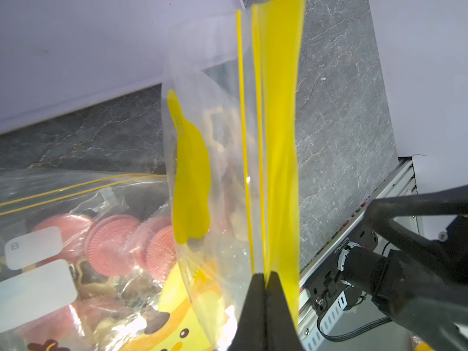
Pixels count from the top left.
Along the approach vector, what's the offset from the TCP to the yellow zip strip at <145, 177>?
approximately 0.106 meters
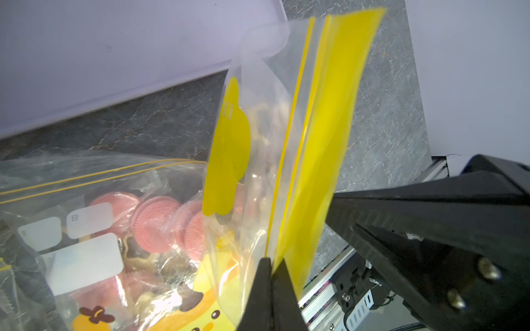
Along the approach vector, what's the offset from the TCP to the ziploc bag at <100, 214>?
approximately 0.056 meters
